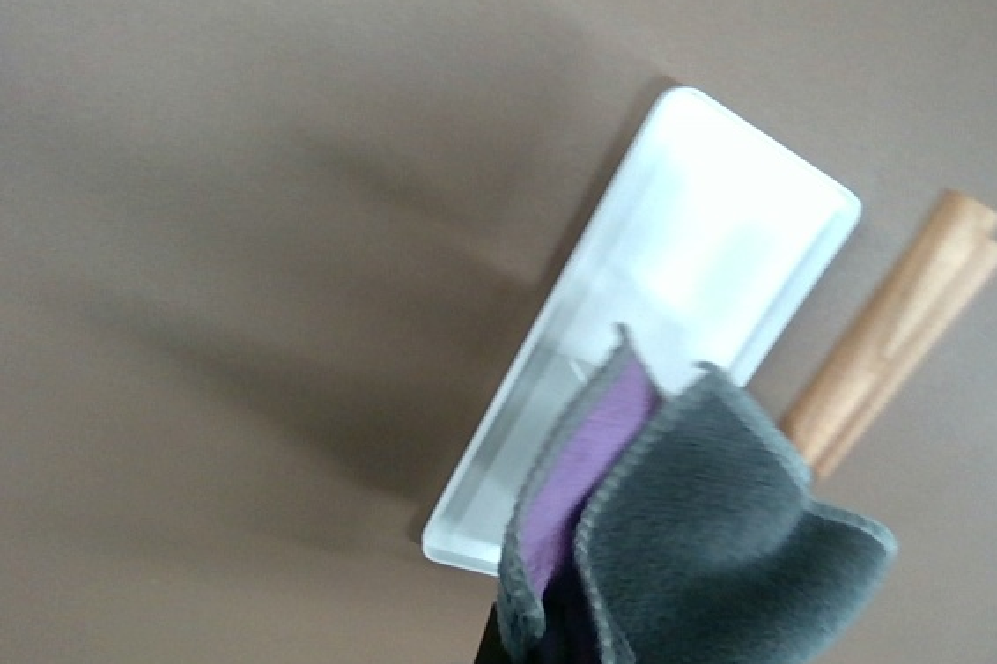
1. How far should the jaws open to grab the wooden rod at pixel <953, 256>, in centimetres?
Best guess: 2.1 centimetres.
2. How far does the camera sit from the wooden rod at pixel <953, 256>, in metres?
0.170 metres from the camera.
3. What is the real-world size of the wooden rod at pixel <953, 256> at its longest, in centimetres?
I'd guess 7.7 centimetres.
